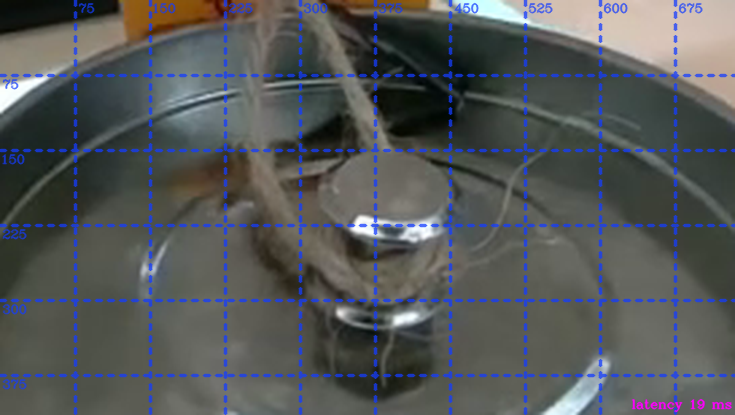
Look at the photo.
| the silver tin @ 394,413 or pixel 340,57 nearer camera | the silver tin @ 394,413 |
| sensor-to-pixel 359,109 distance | 12.0 centimetres |
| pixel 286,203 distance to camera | 10.5 centimetres |
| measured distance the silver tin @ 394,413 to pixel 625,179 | 5.2 centimetres |
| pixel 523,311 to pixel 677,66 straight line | 23.5 centimetres |
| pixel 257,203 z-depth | 10.8 centimetres |
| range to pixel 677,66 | 31.2 centimetres |
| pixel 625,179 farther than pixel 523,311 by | 2.0 centimetres |
